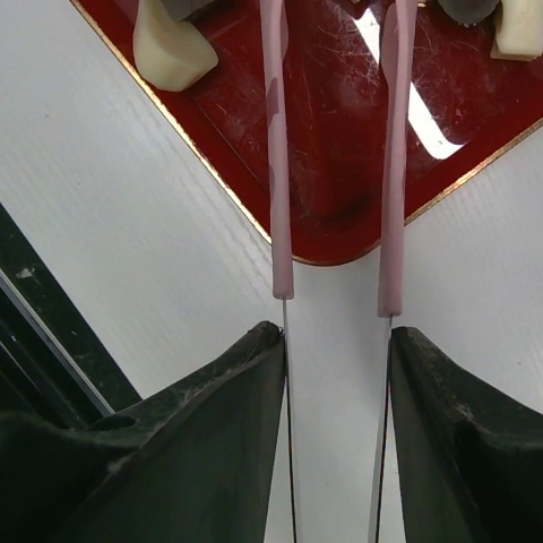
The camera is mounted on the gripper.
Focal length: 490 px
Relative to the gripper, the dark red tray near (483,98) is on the right.
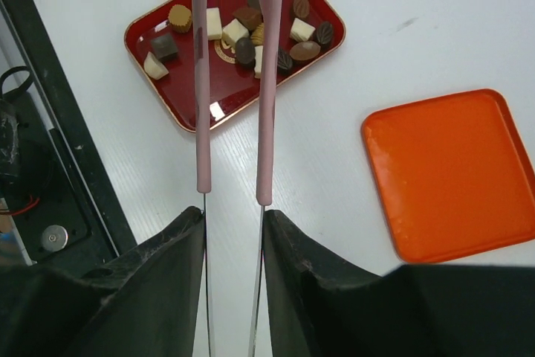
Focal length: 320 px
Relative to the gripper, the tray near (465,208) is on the right.
